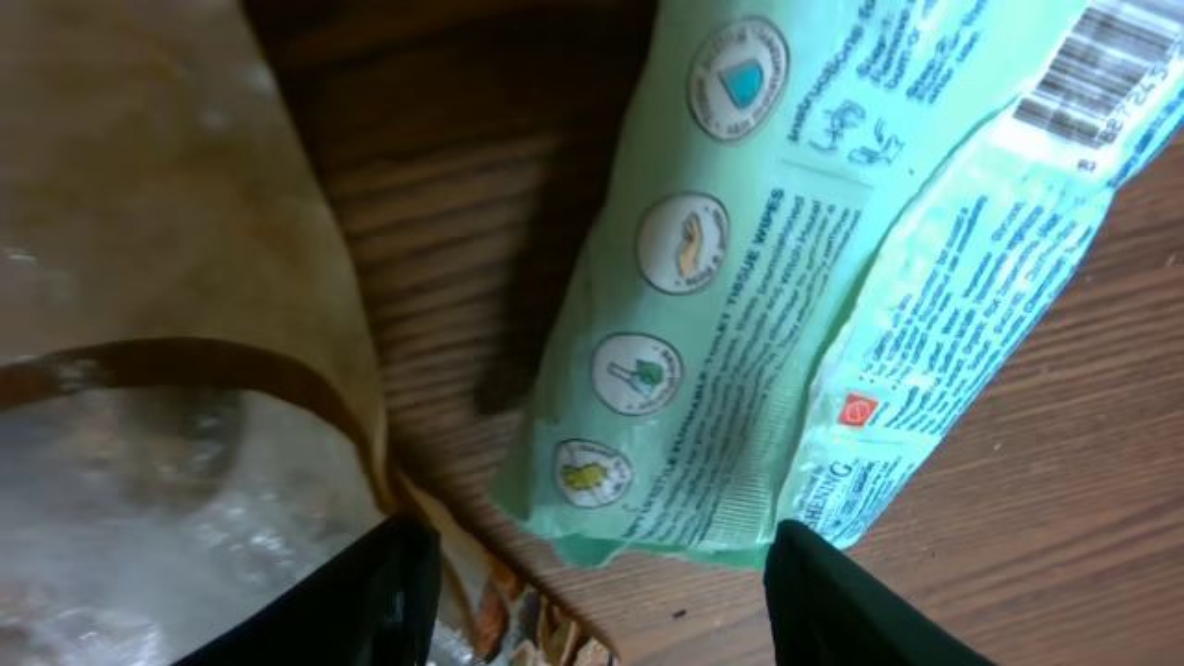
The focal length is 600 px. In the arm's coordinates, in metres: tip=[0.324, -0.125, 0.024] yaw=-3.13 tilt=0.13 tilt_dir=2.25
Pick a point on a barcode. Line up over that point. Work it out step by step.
Barcode: pixel (1123, 36)
Where the gripper would land: (585, 521)
Offset right in the picture ≈ 0.063 m
Offset up in the picture ≈ 0.071 m
Picture right, in the arm's axes = (cos(yaw), sin(yaw)) = (cos(-3.13), sin(-3.13)) = (-1.000, -0.012)
Picture up, in the arm's axes = (-sin(yaw), cos(yaw)) = (0.012, -1.000)
Move = offset right * picture right + offset up * picture up = 0.063 * (-1.000, -0.012) + 0.071 * (0.012, -1.000) = (-0.062, -0.072) m
New position = tip + move = (0.324, -0.125) + (-0.062, -0.072) = (0.262, -0.197) m
Length of the move = sqrt((-0.062)^2 + (-0.072)^2) = 0.095 m
Lined up before moving (within 0.02 m)? 0.095 >= 0.02, so no
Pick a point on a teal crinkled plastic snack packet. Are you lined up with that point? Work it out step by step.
Teal crinkled plastic snack packet: pixel (881, 148)
Where the gripper would land: (585, 521)
Offset right in the picture ≈ 0.037 m
Offset up in the picture ≈ 0.060 m
Picture right, in the arm's axes = (cos(yaw), sin(yaw)) = (cos(-3.13), sin(-3.13)) = (-1.000, -0.012)
Picture up, in the arm's axes = (-sin(yaw), cos(yaw)) = (0.012, -1.000)
Move = offset right * picture right + offset up * picture up = 0.037 * (-1.000, -0.012) + 0.060 * (0.012, -1.000) = (-0.036, -0.060) m
New position = tip + move = (0.324, -0.125) + (-0.036, -0.060) = (0.288, -0.185) m
Length of the move = sqrt((-0.036)^2 + (-0.060)^2) = 0.070 m
Lined up (within 0.02 m)? 0.070 >= 0.02, so no
